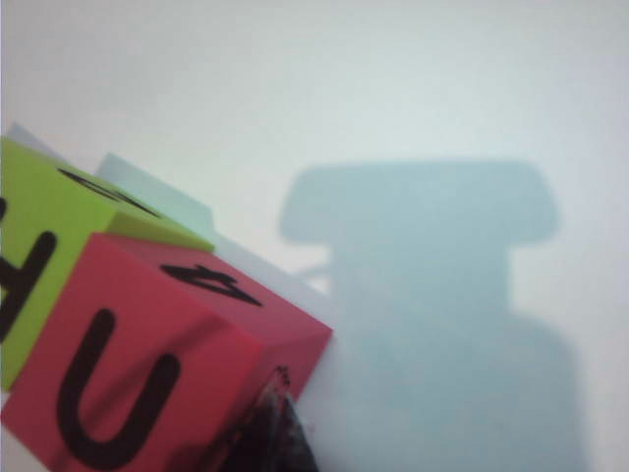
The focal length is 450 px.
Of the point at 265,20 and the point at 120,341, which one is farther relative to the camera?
the point at 265,20

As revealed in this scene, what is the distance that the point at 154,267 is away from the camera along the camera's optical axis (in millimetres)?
99

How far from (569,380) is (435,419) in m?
0.037

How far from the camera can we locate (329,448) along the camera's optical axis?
0.133 metres

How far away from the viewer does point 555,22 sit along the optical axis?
0.456ft

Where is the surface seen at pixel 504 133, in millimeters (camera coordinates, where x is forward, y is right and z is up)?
(137, 56, 31)

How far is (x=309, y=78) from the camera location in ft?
0.516

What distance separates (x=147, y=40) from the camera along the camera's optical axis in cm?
17.8

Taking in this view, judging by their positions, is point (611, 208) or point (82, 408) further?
point (611, 208)

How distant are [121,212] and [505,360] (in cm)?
10.9

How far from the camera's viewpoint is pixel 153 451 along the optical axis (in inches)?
3.54

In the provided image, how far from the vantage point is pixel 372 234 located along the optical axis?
14.2 cm

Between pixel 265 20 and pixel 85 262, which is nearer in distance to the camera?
pixel 85 262

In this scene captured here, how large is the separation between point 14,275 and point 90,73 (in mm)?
107

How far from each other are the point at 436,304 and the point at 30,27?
207mm

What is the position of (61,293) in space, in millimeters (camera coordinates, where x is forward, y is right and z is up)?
(102, -59, -13)

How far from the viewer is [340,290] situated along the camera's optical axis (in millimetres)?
141

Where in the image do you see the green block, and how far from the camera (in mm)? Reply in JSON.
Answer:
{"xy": [50, 266], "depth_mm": 108}
